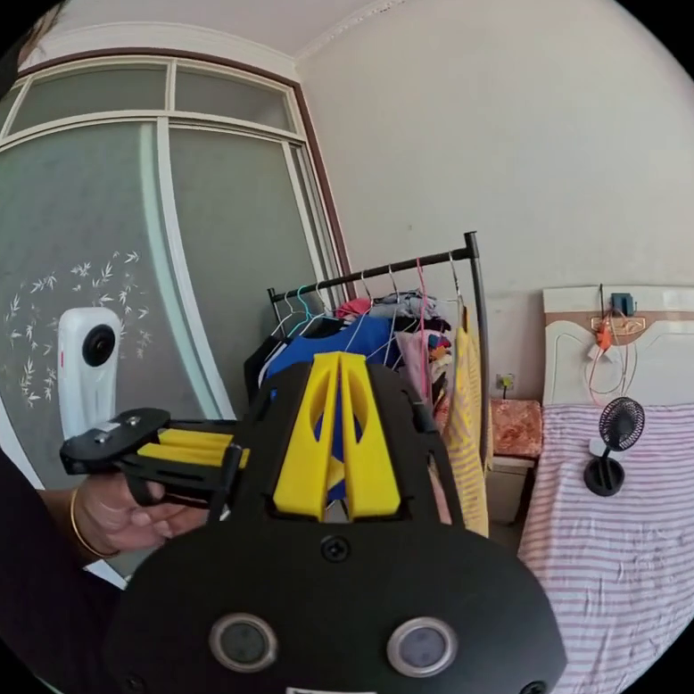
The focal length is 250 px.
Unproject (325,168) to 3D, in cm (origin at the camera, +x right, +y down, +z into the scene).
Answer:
(-19.3, -170.0, 204.6)

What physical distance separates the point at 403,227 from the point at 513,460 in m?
1.86

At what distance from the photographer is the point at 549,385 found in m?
1.48

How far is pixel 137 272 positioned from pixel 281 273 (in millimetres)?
987

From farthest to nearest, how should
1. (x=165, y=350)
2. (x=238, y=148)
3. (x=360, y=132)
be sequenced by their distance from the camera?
(x=360, y=132)
(x=238, y=148)
(x=165, y=350)

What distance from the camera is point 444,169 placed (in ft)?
5.07

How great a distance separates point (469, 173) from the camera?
1.47 metres

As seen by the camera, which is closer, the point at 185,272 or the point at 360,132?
the point at 185,272

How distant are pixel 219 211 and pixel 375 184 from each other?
1.29 m

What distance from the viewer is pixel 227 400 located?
1.25 metres

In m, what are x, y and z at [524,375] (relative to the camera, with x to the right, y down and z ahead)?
(1.400, 0.207, 1.697)

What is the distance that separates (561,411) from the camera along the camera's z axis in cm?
136.0

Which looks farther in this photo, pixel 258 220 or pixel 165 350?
pixel 258 220

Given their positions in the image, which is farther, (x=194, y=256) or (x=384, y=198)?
(x=384, y=198)

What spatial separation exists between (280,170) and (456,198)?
1.37 m

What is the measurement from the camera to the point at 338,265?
2.25m

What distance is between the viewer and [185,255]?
1.12 meters

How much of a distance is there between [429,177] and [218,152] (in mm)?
1509

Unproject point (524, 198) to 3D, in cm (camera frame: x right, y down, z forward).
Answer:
(122.4, -102.4, 130.4)

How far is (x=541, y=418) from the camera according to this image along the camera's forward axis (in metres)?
1.39

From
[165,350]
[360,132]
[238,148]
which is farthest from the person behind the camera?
[360,132]

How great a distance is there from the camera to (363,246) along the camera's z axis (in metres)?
2.15

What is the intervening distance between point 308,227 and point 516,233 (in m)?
1.60
